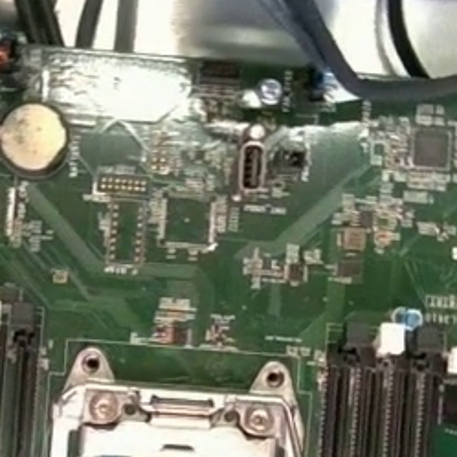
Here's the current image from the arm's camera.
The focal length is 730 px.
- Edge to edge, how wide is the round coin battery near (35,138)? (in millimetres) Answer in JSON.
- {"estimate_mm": 23}
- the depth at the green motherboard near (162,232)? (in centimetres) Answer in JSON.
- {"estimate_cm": 22.3}
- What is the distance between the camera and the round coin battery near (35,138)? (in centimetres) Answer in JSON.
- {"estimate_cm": 21.7}
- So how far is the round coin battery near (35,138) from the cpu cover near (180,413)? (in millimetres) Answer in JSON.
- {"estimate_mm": 92}
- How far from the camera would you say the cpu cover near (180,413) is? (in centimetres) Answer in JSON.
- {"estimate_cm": 21.5}
